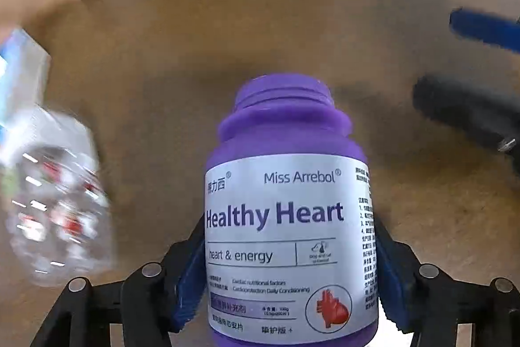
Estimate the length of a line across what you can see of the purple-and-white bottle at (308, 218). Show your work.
Physical span ≈ 5.5 cm
Opposite edges: (205, 223), (372, 216)
Span in pixels = √((372 - 205)² + (223 - 216)²) = 167 px
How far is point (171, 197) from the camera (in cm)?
14.6
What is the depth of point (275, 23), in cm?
17.7
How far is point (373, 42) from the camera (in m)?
0.17
